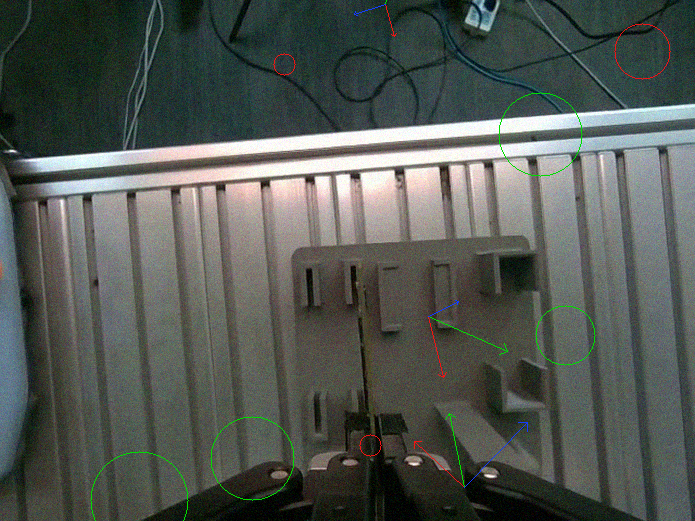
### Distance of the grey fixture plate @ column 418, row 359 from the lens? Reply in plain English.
Seen from the camera, the grey fixture plate @ column 418, row 359 lies at a depth of 14.6 inches.

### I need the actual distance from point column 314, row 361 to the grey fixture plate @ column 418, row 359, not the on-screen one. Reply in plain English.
Measured point to point, point column 314, row 361 and the grey fixture plate @ column 418, row 359 are 3.5 inches apart.

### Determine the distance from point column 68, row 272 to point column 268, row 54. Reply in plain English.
The actual distance between point column 68, row 272 and point column 268, row 54 is close to 40.7 inches.

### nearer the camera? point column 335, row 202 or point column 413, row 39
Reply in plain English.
In the depth comparison of point column 335, row 202 and point column 413, row 39, the closer one is point column 335, row 202.

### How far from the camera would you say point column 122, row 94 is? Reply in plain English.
The depth at point column 122, row 94 is 48.0 inches.

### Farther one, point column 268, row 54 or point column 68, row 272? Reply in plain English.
Measured from the camera, the farther of point column 268, row 54 and point column 68, row 272 is point column 268, row 54.

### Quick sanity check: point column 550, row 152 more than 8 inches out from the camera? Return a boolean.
true

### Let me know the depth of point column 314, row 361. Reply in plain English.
The distance between the camera and point column 314, row 361 comes out to 14.6 inches.

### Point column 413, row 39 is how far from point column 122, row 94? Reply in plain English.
The actual distance between point column 122, row 94 and point column 413, row 39 is close to 33.3 inches.

